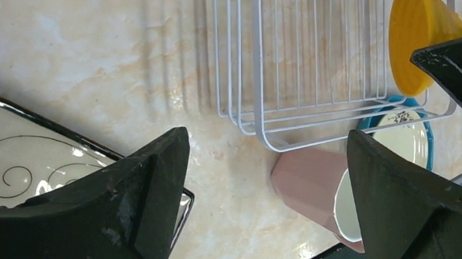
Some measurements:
**Question:** Determine the left-right offset of the rack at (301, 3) from the fingertips.
**Answer:** 1.7 inches right

**Question:** Tell me how far the end effector's fingertips are from the pink cup.
**Answer:** ~8.5 inches

**Question:** How far in front of the end effector tip, along its axis, is the rack?
**Answer:** ~11.2 inches

